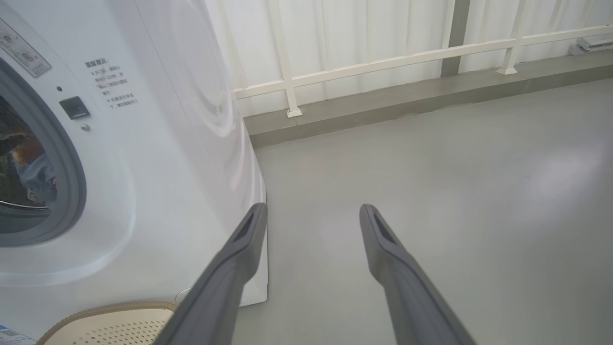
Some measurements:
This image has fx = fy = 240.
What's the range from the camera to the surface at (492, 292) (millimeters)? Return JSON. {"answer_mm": 467}
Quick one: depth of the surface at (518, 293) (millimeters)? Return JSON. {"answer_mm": 454}
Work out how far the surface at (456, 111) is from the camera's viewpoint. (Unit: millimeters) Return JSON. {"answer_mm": 1106}
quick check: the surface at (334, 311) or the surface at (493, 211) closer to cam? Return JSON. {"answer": "surface at (334, 311)"}
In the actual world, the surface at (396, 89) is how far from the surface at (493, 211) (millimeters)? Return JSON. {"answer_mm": 878}
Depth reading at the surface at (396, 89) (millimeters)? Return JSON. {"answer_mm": 1258}
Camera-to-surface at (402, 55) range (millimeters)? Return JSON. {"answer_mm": 1146}
